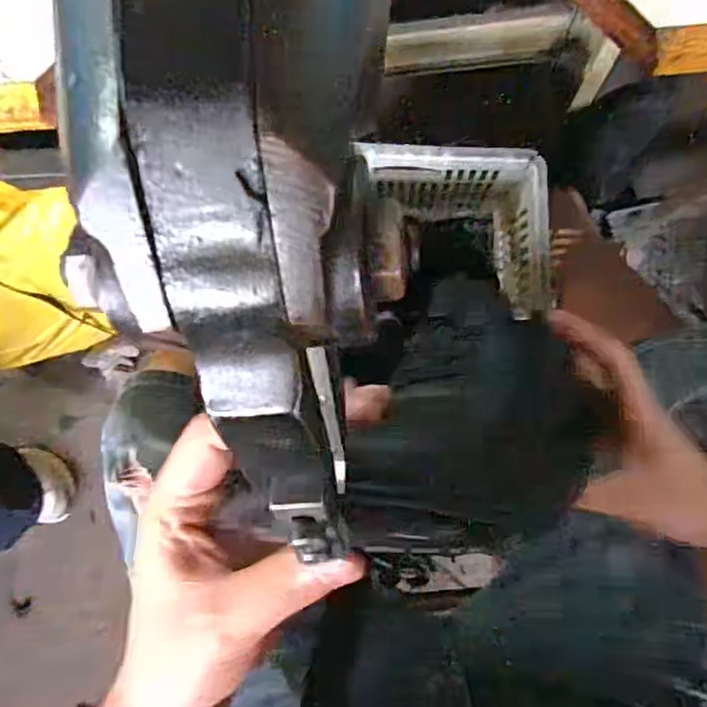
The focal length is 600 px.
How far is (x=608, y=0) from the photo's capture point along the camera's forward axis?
35.8 cm

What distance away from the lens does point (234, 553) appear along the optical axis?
0.24 metres

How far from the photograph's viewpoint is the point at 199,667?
0.780 ft

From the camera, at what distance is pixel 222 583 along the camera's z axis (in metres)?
0.24

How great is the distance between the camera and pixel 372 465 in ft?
1.75
